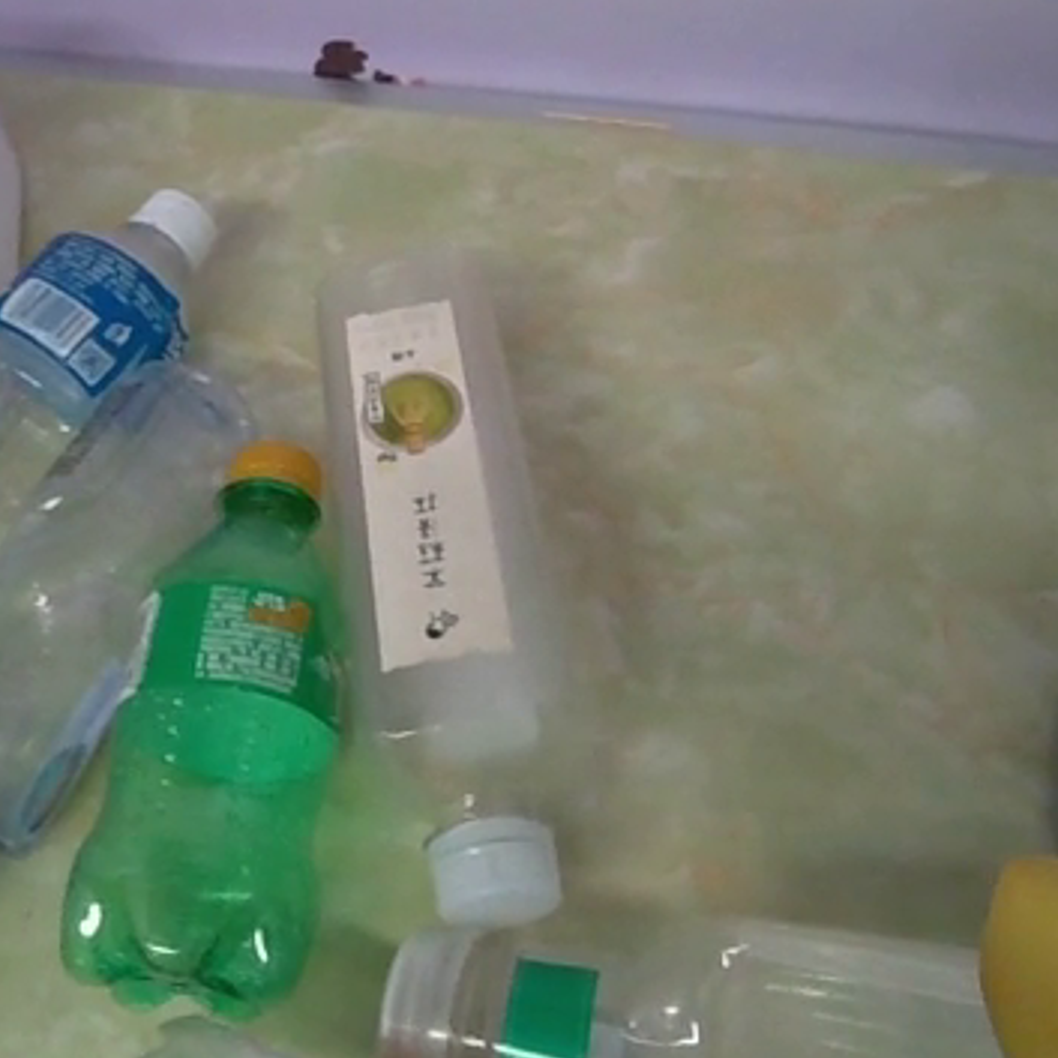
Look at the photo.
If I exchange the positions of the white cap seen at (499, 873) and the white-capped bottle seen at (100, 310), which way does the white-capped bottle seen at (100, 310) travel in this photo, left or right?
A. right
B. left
A
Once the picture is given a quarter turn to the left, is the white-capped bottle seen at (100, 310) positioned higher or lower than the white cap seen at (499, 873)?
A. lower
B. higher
A
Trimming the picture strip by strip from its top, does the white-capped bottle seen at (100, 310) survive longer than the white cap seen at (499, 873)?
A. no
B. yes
A
